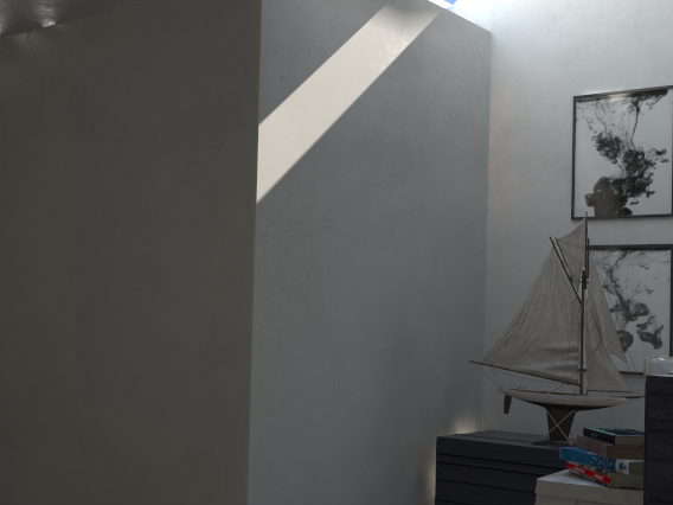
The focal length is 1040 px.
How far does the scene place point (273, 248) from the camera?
12.4 feet

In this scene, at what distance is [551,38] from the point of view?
507 centimetres

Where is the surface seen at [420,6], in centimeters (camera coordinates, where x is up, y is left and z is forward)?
(109, -38, 469)

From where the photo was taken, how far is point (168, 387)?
3.90m

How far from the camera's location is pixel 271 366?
12.4 feet

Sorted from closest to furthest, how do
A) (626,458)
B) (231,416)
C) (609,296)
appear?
(626,458) → (231,416) → (609,296)

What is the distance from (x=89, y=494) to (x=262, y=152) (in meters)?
1.58

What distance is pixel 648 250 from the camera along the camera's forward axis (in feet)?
15.5

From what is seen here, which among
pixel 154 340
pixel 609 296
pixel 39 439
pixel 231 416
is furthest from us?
pixel 609 296

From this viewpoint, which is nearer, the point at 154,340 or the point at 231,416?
the point at 231,416

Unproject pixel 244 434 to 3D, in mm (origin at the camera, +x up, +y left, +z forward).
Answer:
(-651, 337, 3672)

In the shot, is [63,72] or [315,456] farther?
[63,72]

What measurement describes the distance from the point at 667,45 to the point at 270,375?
2406 millimetres

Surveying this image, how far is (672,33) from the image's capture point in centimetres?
474

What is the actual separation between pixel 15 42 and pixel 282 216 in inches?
64.7

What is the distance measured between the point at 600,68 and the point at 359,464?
2.17 metres

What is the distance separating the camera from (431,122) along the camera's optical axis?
187 inches

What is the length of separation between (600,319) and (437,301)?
0.76 metres

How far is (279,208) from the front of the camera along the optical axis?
383 cm

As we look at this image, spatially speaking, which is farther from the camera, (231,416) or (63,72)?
(63,72)

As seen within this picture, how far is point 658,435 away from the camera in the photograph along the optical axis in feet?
7.58

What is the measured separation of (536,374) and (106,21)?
2326mm

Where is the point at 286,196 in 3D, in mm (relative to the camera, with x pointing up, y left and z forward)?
(208, 189, 3865)
